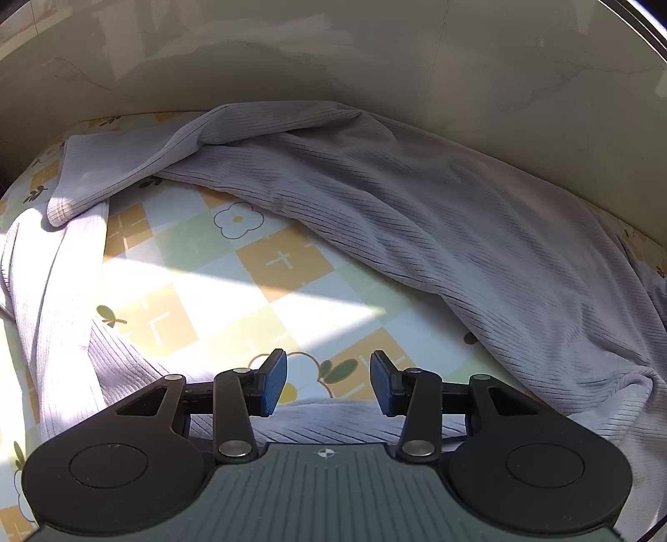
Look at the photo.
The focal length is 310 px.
From where the picture was taken, the point at (x=342, y=126) is about 323 millimeters away.
Checking the point at (x=145, y=58) against the point at (x=132, y=257), the farther from the camera turns out to be the point at (x=145, y=58).
The straight-line distance between the point at (x=145, y=58) and the point at (x=171, y=347) is 390 millimeters.
The Euclidean distance from the point at (x=450, y=152) to the point at (x=146, y=144) measures 370 millimeters.
From the viewpoint of this photo, the point at (x=150, y=91) is 332 millimeters away.
In camera coordinates, the point at (x=146, y=144) has a depth of 310 millimeters.
Of the point at (x=450, y=152) and the point at (x=171, y=347), nearest the camera position is the point at (x=171, y=347).
